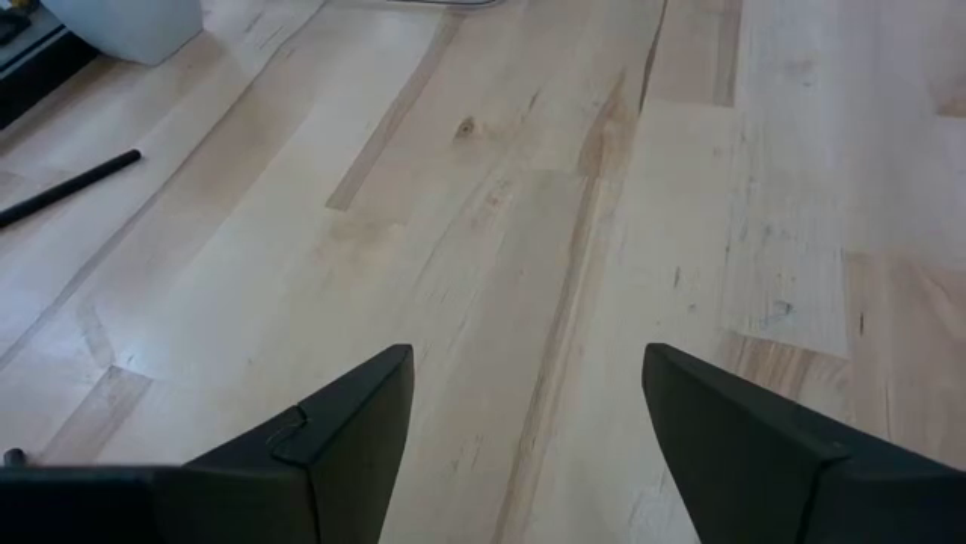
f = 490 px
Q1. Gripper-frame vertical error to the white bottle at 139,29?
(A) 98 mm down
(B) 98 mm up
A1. B

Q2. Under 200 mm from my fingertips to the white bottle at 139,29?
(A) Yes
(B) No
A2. B

